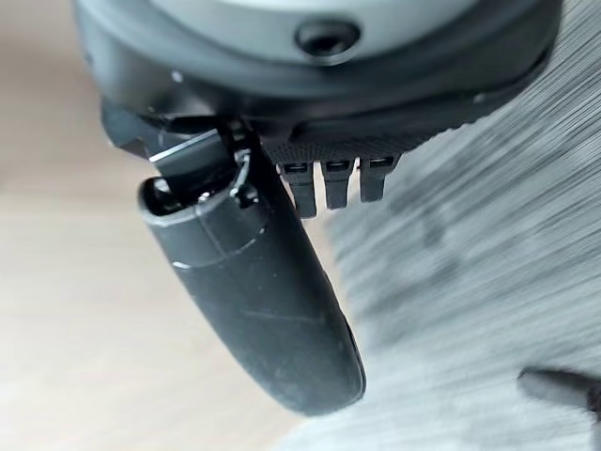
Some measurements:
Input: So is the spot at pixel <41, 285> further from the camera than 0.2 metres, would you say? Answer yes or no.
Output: Yes.
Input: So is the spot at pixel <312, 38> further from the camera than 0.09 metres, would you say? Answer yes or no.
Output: No.
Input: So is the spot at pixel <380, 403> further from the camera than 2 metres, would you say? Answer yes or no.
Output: No.
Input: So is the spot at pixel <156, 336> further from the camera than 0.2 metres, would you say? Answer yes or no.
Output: Yes.
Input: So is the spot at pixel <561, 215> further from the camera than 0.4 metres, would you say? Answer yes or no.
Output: Yes.
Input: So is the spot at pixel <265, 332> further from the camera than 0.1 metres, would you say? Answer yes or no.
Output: No.
